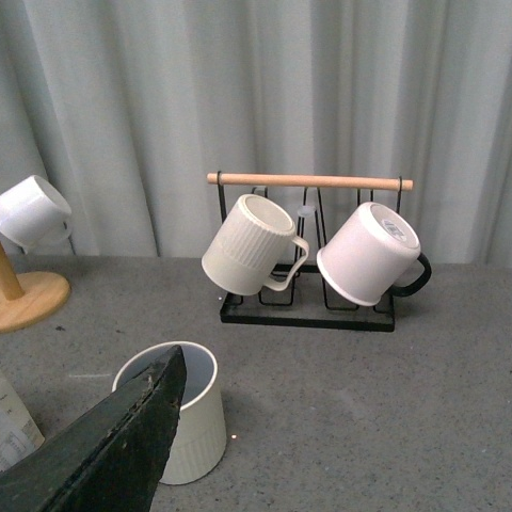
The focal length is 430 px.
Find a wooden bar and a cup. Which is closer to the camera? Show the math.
Wooden bar: pixel (227, 178), depth ≈ 51.9 cm
Cup: pixel (372, 250), depth ≈ 44.9 cm
Comparison: 44.9 < 51.9
Answer: cup
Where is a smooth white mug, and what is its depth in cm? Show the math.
Pixel: (31, 213)
Edge pixels: (13, 186), (47, 244)
Size in the image = √((47 - 13)² + (244 - 186)²) = 67 px
True size ≈ 8.1 cm
Depth = focal length · true size / size in the image = 430 · 8.1 / 67 = 52.0 cm
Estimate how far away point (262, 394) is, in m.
0.448
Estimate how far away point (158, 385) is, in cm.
8.3
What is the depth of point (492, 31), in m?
0.530
